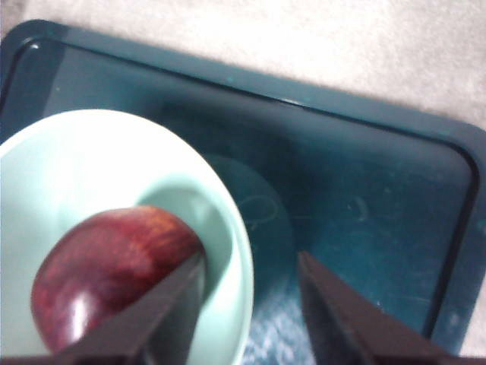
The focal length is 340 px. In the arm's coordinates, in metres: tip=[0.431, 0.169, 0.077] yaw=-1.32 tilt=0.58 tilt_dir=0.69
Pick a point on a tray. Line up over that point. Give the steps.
Tray: pixel (364, 191)
Where the gripper would land: (251, 263)
Error right in the image ~ 0.042 m
Error up in the image ~ 0.031 m
Image right, in the arm's axes = (cos(yaw), sin(yaw)) = (cos(-1.32), sin(-1.32)) = (0.248, -0.969)
Image up, in the arm's axes = (-sin(yaw), cos(yaw)) = (0.969, 0.248)
Move = error right * image right + error up * image up = 0.042 * (0.248, -0.969) + 0.031 * (0.969, 0.248) = (0.040, -0.033) m
Goal = tip + move = (0.431, 0.169) + (0.040, -0.033) = (0.471, 0.136) m
Length of the move = sqrt(0.040**2 + (-0.033)**2) = 0.052 m
Lined up before moving (within 0.02 m)? 0.052 >= 0.02, so no
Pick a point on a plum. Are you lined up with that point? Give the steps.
Plum: pixel (115, 269)
Where the gripper would land: (251, 263)
Error right in the image ~ -0.041 m
Error up in the image ~ -0.001 m
Image right, in the arm's axes = (cos(yaw), sin(yaw)) = (cos(-1.32), sin(-1.32)) = (0.248, -0.969)
Image up, in the arm's axes = (-sin(yaw), cos(yaw)) = (0.969, 0.248)
Move = error right * image right + error up * image up = -0.041 * (0.248, -0.969) + (-0.001) * (0.969, 0.248) = (-0.011, 0.039) m
Goal = tip + move = (0.431, 0.169) + (-0.011, 0.039) = (0.420, 0.208) m
Length of the move = sqrt((-0.011)**2 + 0.039**2) = 0.041 m
Lined up (within 0.02 m)? 0.041 >= 0.02, so no
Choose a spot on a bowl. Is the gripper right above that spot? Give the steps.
Bowl: pixel (84, 168)
Where the gripper would land: (251, 263)
Error right in the image ~ -0.074 m
Error up in the image ~ 0.038 m
Image right, in the arm's axes = (cos(yaw), sin(yaw)) = (cos(-1.32), sin(-1.32)) = (0.248, -0.969)
Image up, in the arm's axes = (-sin(yaw), cos(yaw)) = (0.969, 0.248)
Move = error right * image right + error up * image up = -0.074 * (0.248, -0.969) + 0.038 * (0.969, 0.248) = (0.018, 0.081) m
Goal = tip + move = (0.431, 0.169) + (0.018, 0.081) = (0.449, 0.250) m
Length of the move = sqrt(0.018**2 + 0.081**2) = 0.083 m
Lined up (within 0.02 m)? 0.083 >= 0.02, so no
